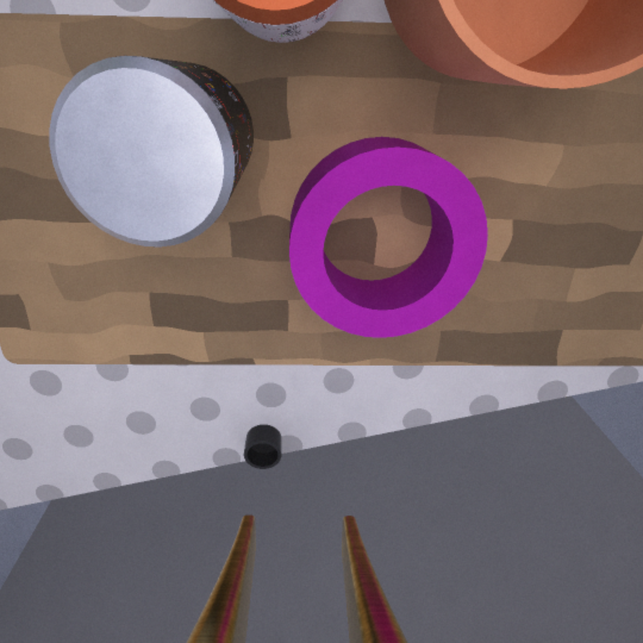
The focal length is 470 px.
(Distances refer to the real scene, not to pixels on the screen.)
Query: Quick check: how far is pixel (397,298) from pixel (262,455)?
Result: Approximately 18.7 cm
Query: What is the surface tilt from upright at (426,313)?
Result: Approximately 90°
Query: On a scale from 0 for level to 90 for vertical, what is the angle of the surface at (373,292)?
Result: Approximately 90°
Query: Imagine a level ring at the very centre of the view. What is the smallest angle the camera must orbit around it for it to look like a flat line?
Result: Approximately 62°
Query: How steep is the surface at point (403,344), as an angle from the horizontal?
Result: Approximately 0°
